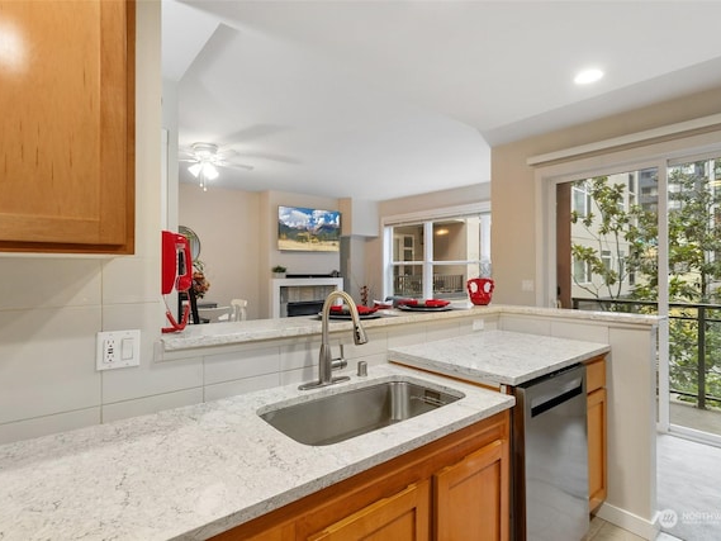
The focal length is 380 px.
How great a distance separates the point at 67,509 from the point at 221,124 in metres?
3.32

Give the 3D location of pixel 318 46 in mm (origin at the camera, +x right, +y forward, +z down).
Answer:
(-241, 2127, -1271)

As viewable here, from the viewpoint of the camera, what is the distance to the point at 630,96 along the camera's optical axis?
2799 mm

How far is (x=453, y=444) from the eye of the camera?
46.0 inches

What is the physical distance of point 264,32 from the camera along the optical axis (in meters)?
2.01

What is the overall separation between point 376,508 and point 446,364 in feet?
2.48

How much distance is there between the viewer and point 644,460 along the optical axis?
1.91 meters

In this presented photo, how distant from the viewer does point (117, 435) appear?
100cm

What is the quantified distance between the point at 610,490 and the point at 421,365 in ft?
4.30

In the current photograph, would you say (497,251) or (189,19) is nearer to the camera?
(189,19)

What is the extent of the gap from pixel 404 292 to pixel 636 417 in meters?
5.12

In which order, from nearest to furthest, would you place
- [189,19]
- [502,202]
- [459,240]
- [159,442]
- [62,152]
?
[62,152]
[159,442]
[189,19]
[502,202]
[459,240]

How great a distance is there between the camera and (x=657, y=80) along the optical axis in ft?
8.38

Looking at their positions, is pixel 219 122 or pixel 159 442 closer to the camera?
pixel 159 442

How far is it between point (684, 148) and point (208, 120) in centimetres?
375

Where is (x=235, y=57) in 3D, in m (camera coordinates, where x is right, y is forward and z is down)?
(-0.78, 2.31, -1.32)

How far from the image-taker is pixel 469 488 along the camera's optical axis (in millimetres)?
1213

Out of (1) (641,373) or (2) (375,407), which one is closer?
(2) (375,407)

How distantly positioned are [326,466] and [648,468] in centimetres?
188

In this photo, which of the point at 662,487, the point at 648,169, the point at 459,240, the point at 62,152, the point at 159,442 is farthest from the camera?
the point at 459,240

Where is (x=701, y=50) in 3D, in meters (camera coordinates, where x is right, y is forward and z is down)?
(1.93, 2.21, -1.25)

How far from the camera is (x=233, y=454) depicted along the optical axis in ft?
3.02

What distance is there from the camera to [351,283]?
23.9 ft
